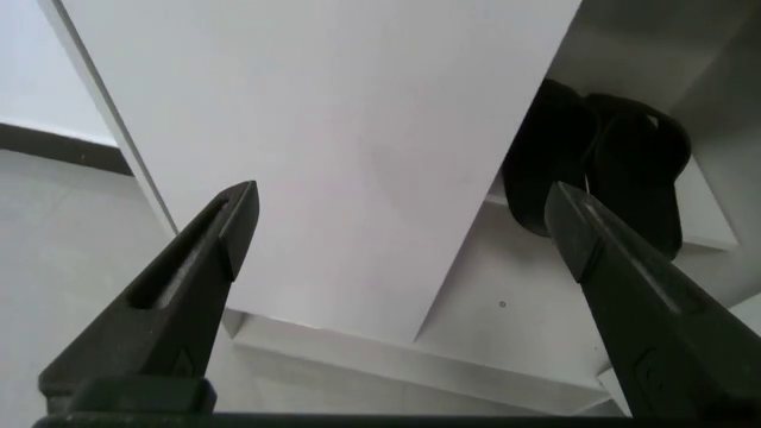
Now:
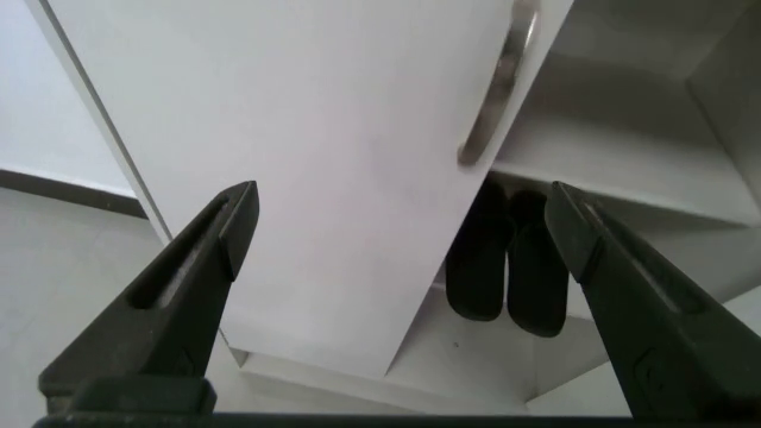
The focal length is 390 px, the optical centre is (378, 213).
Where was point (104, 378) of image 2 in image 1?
on the gripper
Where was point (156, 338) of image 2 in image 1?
on the gripper
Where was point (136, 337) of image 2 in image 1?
on the gripper
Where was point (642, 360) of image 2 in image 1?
on the gripper
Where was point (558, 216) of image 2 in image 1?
on the gripper
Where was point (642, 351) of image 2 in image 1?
on the gripper
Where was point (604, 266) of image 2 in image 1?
on the gripper
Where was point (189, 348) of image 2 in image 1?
on the gripper
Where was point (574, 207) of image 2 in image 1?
on the gripper
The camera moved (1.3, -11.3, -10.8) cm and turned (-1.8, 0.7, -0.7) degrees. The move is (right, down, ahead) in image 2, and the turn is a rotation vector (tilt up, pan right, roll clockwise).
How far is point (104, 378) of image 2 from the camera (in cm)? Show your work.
Same point in image 1: it moves with the camera, so can't triangulate
Depth ≈ 6.0 cm
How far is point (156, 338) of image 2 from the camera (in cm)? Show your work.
Same point in image 1: it moves with the camera, so can't triangulate
Depth ≈ 6.8 cm
